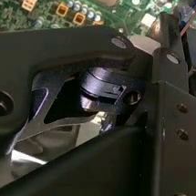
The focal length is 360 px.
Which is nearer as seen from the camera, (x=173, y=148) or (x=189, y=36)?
(x=173, y=148)

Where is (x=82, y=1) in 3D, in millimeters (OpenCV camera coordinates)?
(-15, -94, 350)

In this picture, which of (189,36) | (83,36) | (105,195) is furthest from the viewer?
(189,36)

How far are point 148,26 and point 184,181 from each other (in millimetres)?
302

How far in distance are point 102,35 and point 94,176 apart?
5.2 cm

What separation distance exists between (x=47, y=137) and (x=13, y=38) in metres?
0.219

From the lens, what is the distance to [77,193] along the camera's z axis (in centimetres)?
6.8

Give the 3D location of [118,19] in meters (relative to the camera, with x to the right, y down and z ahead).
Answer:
(0.021, -0.078, 0.356)

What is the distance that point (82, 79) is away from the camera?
4.31 inches

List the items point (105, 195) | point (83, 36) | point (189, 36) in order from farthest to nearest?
point (189, 36) → point (83, 36) → point (105, 195)

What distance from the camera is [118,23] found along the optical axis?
0.359 meters

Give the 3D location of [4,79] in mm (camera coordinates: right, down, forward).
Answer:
(-19, -4, 80)

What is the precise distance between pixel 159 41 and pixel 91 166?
0.263 ft

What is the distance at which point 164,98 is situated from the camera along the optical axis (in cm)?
9.3

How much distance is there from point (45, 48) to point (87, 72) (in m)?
0.018

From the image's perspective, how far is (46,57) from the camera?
91 millimetres

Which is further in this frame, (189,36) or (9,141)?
(189,36)

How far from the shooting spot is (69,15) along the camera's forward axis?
0.361 meters

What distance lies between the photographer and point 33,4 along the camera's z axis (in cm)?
34.8

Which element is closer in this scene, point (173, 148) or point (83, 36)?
point (173, 148)

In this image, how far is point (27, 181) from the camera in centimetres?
6.7

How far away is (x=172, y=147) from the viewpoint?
3.05 inches
